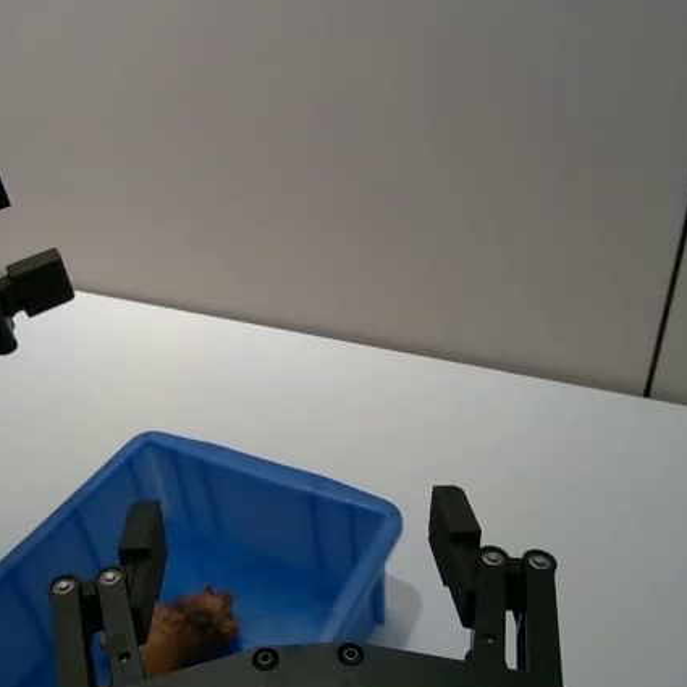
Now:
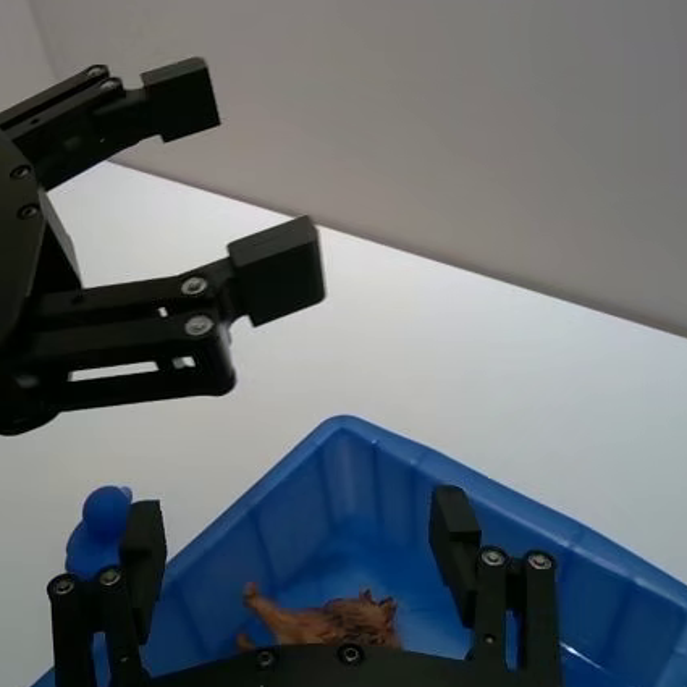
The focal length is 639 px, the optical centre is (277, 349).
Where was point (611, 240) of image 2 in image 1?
[360, 285]
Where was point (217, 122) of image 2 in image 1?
[8, 203]
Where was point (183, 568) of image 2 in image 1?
[17, 560]
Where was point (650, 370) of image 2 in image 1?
[397, 380]
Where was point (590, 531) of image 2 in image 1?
[326, 478]
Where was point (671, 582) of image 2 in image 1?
[376, 500]
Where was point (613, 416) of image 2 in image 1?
[370, 416]
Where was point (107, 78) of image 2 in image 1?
out of view
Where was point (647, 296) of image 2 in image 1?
[392, 326]
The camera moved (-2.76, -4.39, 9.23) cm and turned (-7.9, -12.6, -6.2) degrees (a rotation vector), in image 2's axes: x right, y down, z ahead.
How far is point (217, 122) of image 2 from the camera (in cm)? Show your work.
Match in image 1: (8, 203)
Lens distortion: small
Corrected for the turn = (8, 203) rotated by (7.9, 12.6, 6.2) degrees = (175, 98)
Parallax in x = 175 - 217 = -42 px
Pixels from centre = 175 - 277 = -102 px
Depth = (focal length * move right - pixels from centre * move ahead) / parallax = (639 * (-2.76) - (-102) * 9.23) / (-42) = (-1763.64 - (-941.46)) / (-42) = -822.18 / (-42) = 19.6 cm
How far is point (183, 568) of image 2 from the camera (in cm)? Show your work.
Match in image 1: (17, 560)
Lens distortion: small
Corrected for the turn = (17, 560) rotated by (7.9, 12.6, 6.2) degrees = (161, 437)
Parallax in y = 437 - 568 = -131 px
Pixels from centre = 437 - 349 = 88 px
Depth = (focal length * move down - pixels from centre * move ahead) / parallax = (639 * (-4.39) - 88 * 9.23) / (-131) = (-2805.21 - 812.24) / (-131) = -3617.45 / (-131) = 27.6 cm
